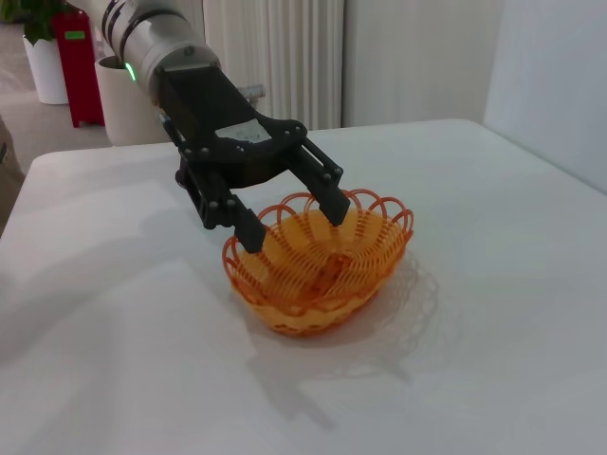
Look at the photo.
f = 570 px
Query: How long would a straight line from the white plant pot near (45,69) to the white ribbed radiator near (275,57) be, in cm? Roughly is fine.
Result: 169
Query: Need to know if the white plant pot near (45,69) is further from the camera than the white ribbed radiator near (275,57). Answer yes or no.
Result: Yes.
Query: Estimate how far from the lens the beige floor near (38,123) is. Answer in cm. Roughly is fine.
Result: 277
